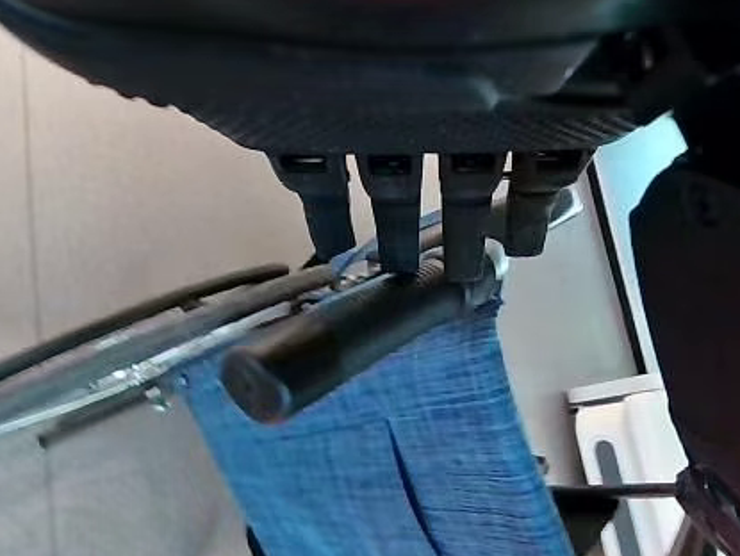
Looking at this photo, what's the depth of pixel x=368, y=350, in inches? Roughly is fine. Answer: 7 in.
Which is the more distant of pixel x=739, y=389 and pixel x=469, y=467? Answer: Pixel x=469, y=467.
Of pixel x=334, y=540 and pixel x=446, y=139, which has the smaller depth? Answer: Pixel x=446, y=139.
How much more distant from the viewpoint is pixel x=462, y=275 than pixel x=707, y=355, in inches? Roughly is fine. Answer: 4 in.
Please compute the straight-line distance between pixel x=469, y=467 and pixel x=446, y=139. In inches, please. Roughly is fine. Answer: 11 in.
